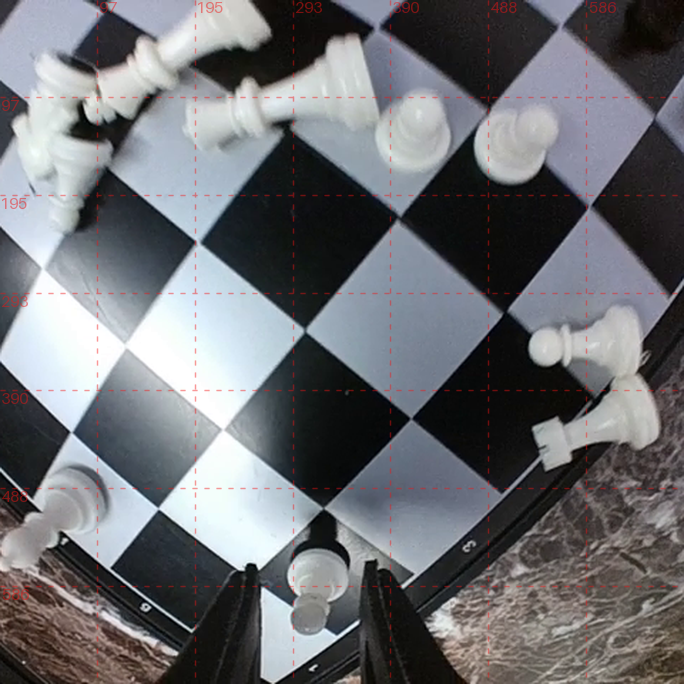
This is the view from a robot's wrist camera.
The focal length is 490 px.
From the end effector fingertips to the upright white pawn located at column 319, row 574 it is 0.8 inches.
